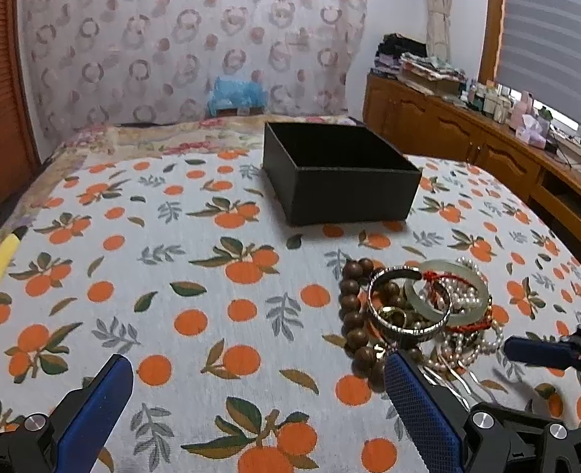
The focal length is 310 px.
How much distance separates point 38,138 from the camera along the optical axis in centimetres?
162.1

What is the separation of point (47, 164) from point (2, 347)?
3.733 feet

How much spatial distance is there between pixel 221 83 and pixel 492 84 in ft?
5.975

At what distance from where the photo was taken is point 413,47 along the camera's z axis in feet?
5.967

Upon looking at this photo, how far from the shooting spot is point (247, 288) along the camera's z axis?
217 millimetres

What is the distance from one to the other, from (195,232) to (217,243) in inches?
0.98

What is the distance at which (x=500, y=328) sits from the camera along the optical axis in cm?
20.7

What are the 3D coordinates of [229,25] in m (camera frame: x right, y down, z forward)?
(-0.355, -1.402, 1.699)

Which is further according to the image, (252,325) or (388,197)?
(388,197)

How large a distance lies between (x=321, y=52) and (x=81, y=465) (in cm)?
233.8

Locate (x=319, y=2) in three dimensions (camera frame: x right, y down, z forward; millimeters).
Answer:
(244, -1607, 1705)

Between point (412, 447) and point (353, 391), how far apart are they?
5.0 cm

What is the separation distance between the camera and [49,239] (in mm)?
232

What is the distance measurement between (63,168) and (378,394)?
1162mm

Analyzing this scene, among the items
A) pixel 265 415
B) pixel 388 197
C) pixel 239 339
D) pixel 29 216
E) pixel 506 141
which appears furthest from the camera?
pixel 506 141

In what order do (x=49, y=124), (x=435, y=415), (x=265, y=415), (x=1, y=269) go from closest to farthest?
(x=435, y=415), (x=265, y=415), (x=1, y=269), (x=49, y=124)

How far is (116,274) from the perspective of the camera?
0.693 ft

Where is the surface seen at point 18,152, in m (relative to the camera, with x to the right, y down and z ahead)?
(-1.005, -0.356, 0.814)

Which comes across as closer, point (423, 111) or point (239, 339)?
point (239, 339)

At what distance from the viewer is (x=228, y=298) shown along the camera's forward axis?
207 millimetres

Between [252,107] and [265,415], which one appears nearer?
[265,415]

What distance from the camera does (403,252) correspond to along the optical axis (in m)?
0.271

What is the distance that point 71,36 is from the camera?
52.56 inches
